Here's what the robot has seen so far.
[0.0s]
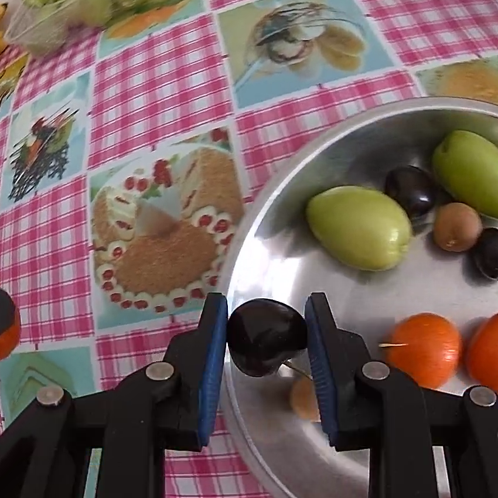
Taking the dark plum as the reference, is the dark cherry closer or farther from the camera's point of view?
closer
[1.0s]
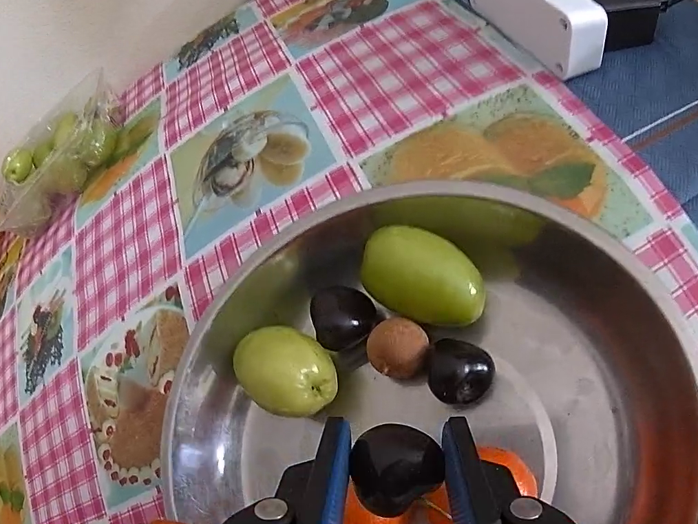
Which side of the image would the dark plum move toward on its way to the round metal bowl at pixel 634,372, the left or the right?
right
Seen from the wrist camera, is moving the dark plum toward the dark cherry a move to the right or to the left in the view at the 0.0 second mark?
left
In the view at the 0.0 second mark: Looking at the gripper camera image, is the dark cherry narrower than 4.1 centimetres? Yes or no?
Yes
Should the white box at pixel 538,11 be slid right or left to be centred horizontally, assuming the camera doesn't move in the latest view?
left
